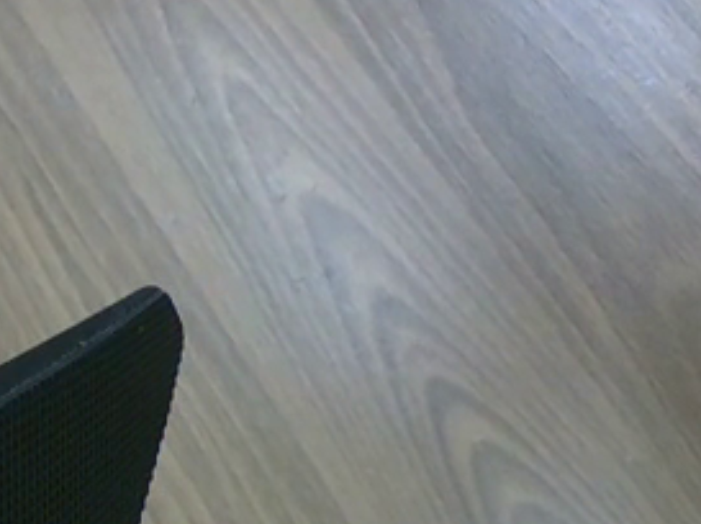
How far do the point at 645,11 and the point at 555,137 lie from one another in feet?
0.140

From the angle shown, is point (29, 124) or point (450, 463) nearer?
point (450, 463)

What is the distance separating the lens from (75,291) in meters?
0.327

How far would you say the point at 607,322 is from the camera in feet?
0.871

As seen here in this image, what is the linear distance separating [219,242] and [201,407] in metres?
0.048

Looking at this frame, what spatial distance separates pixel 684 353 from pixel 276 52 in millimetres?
148

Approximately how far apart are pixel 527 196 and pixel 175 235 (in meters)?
0.109

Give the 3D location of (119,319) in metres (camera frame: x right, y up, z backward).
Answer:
(-0.030, -0.007, -0.139)

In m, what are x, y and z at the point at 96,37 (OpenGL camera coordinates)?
(-0.080, 0.072, -0.329)

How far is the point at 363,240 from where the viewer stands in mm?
292

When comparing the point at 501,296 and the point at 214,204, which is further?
the point at 214,204

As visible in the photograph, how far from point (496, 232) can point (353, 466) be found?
77mm

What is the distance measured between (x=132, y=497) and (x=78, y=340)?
23mm

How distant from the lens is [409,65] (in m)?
0.290

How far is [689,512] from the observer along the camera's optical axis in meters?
0.256

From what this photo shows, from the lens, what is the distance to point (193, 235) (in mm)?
313

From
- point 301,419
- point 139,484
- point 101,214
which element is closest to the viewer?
point 139,484

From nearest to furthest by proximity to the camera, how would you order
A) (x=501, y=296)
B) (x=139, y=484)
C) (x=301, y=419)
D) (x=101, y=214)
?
(x=139, y=484)
(x=501, y=296)
(x=301, y=419)
(x=101, y=214)

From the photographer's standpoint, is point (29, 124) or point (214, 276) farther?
point (29, 124)

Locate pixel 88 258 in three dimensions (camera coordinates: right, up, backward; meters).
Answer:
(-0.079, 0.002, -0.326)

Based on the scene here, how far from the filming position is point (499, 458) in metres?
0.275

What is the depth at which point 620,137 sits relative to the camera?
26.6 centimetres

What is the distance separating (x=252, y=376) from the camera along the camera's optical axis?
30.3cm
